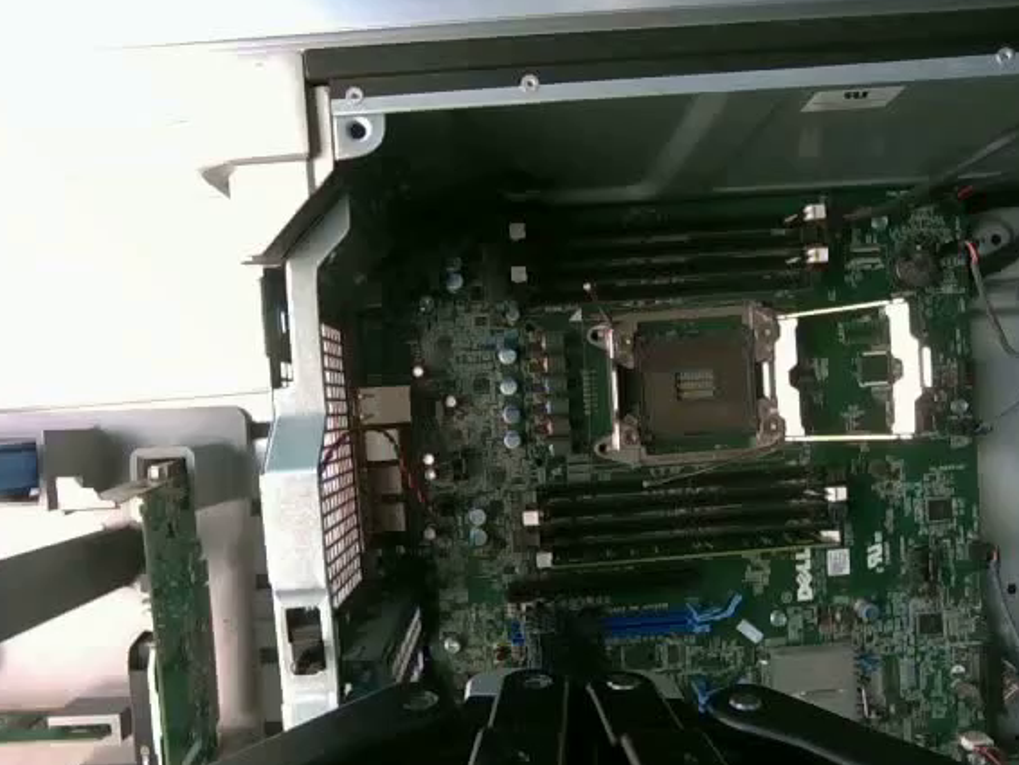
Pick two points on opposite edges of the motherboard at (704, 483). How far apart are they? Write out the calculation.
Physical span ≈ 30.1 cm
Endpoints: (374, 498), (976, 472)
Span in pixels = sqrt((976 - 374)^2 + (498 - 472)^2) = 603 px
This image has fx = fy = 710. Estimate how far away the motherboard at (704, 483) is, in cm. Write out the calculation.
Distance from the camera = focal length * physical span / span in pixels = 710 * 30.1 / 603 = 35.4 cm
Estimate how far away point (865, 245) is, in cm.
35.0
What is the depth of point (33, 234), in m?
0.36
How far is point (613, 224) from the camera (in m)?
0.35
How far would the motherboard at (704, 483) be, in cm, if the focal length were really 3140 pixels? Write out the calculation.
Distance from the camera = focal length * physical span / span in pixels = 3140 * 30.1 / 603 = 156.7 cm
